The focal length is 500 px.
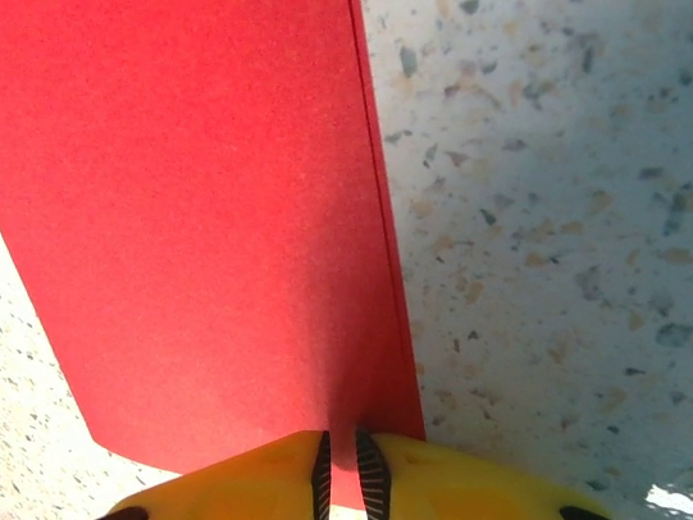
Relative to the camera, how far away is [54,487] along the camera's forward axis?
0.582ft

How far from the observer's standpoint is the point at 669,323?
2.27 inches

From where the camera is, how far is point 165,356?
0.11 metres

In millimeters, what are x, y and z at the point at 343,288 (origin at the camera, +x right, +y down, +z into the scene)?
(0, 4, 77)

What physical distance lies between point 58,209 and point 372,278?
7.1 centimetres

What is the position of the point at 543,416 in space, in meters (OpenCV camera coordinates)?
(0.028, 0.022, 0.071)

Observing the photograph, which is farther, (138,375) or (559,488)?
(138,375)

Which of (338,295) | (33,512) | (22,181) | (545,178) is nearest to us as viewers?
(545,178)

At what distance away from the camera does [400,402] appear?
3.23 inches

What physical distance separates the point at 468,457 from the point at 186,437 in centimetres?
7.2

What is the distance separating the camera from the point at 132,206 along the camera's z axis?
9.2 centimetres

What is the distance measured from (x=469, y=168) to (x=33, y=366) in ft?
0.46

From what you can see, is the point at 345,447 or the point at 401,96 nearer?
the point at 401,96

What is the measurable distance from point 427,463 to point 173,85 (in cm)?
6.9

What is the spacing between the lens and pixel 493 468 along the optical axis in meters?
0.07

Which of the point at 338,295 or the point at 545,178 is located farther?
the point at 338,295

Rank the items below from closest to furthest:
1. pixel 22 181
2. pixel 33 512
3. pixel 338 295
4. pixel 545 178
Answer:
1. pixel 545 178
2. pixel 338 295
3. pixel 22 181
4. pixel 33 512

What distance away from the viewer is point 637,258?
0.185 ft

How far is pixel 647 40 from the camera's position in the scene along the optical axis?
48 millimetres

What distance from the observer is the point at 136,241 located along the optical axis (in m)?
0.10

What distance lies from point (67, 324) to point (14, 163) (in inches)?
1.60

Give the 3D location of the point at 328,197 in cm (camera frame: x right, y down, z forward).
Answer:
(-0.3, -0.9, 7.2)

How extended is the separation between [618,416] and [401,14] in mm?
58
